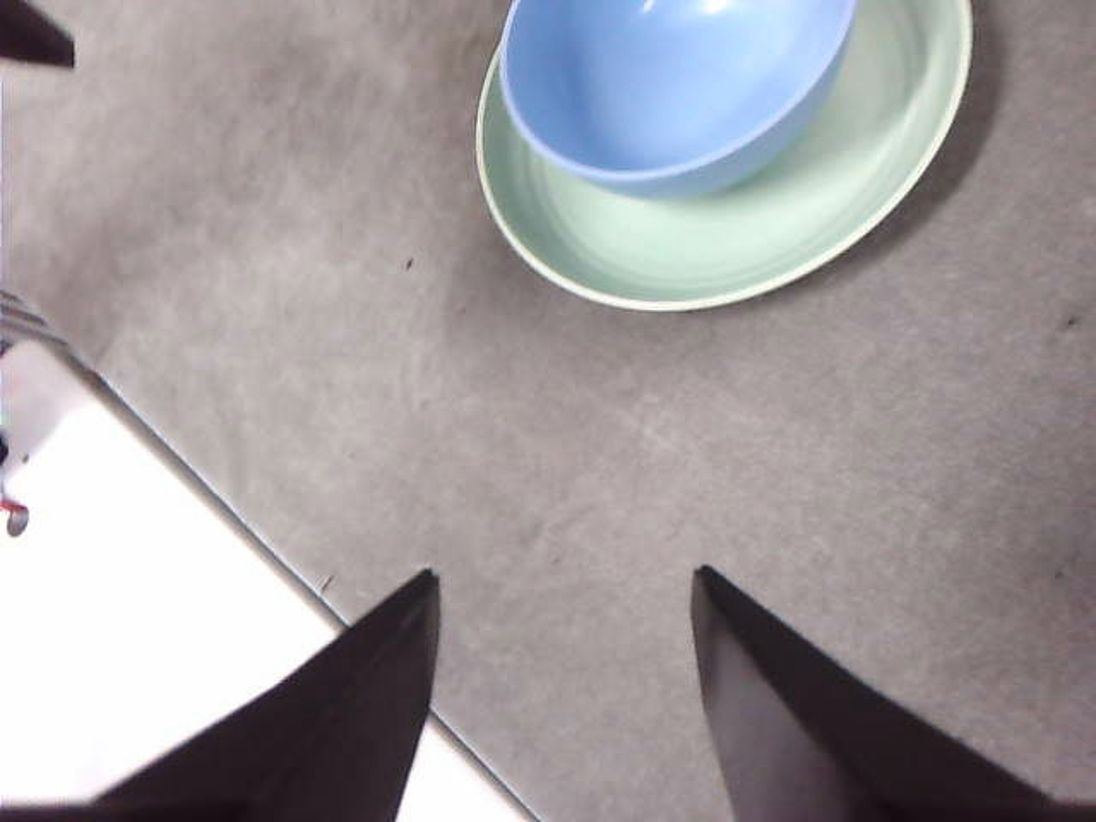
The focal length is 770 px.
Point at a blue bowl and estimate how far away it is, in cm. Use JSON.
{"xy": [656, 98], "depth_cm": 33.5}
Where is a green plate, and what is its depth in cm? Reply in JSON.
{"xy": [648, 256], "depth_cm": 32.6}
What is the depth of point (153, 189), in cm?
47.2
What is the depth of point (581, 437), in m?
0.32
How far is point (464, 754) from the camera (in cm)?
30.6
